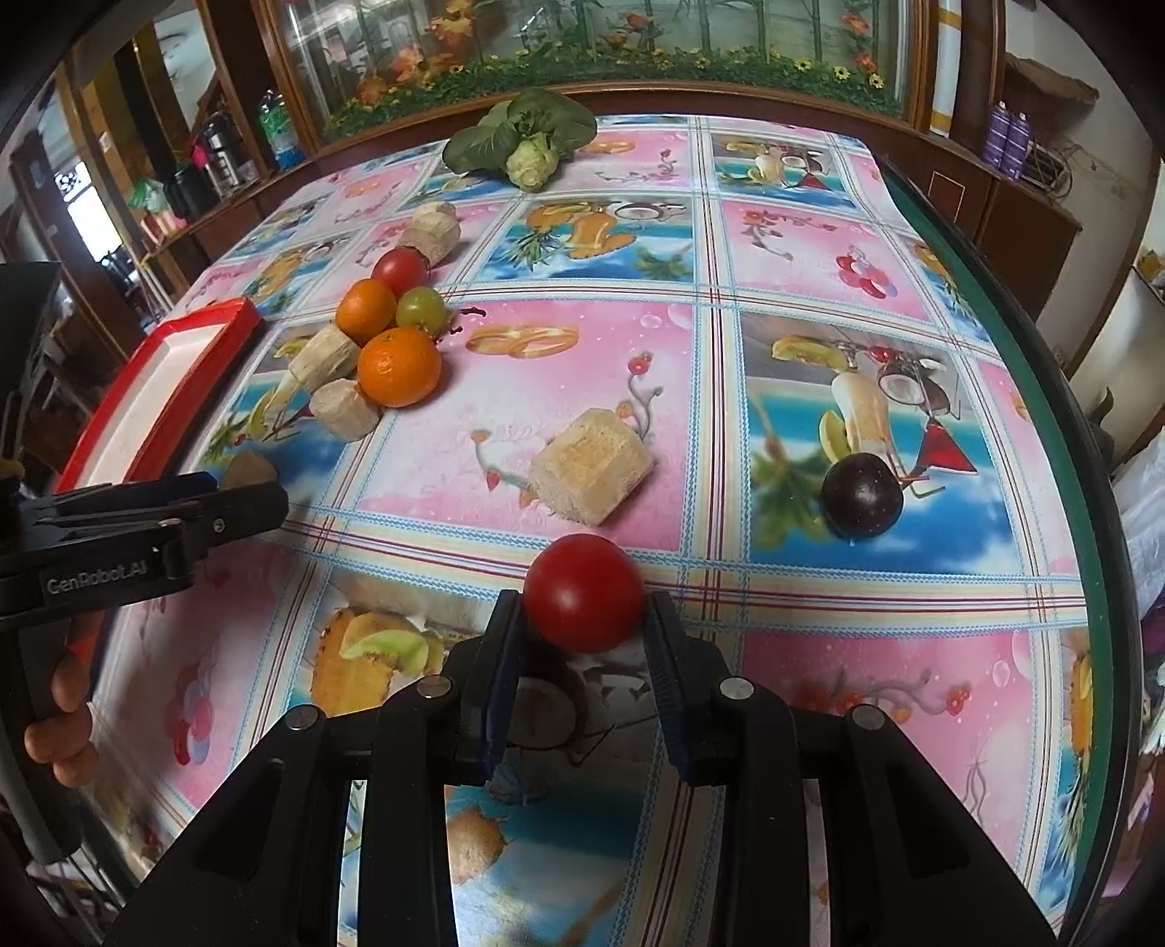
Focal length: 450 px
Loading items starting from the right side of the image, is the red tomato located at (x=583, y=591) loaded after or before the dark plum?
after
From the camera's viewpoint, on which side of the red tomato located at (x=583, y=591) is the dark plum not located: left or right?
left
